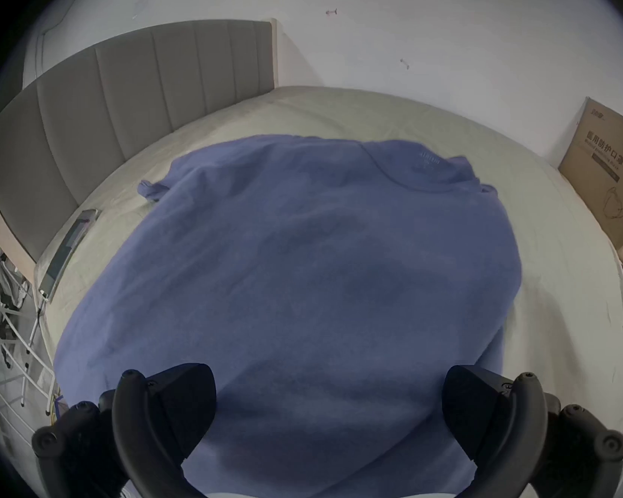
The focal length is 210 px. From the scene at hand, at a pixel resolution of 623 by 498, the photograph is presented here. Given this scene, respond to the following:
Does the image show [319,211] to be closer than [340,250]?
No

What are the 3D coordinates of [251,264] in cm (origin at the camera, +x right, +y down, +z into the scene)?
(-4.2, 1.1, 14.6)

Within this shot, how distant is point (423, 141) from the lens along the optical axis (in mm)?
333

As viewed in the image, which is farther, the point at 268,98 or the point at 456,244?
the point at 268,98

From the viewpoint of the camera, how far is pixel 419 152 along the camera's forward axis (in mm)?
209

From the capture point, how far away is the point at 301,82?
83.8cm

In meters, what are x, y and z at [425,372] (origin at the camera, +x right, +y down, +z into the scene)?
(0.060, 0.066, 0.090)

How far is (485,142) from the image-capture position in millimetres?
418

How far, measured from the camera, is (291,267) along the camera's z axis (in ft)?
0.47

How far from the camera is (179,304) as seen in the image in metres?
0.13

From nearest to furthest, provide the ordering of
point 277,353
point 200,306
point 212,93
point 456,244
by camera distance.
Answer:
point 277,353
point 200,306
point 456,244
point 212,93

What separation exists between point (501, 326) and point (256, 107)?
66.7 cm

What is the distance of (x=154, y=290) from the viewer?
5.19 inches

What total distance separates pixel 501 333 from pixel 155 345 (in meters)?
0.24

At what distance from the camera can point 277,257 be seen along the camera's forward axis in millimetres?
149

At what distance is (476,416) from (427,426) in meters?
0.04

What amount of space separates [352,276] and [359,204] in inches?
2.86

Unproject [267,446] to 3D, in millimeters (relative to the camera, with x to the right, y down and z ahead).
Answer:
(-24, 96, 73)

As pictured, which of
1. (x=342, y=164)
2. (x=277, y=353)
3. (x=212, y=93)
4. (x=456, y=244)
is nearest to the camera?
(x=277, y=353)

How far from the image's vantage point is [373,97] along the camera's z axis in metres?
0.64

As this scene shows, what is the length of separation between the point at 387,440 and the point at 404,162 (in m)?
0.25

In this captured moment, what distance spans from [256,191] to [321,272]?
107mm
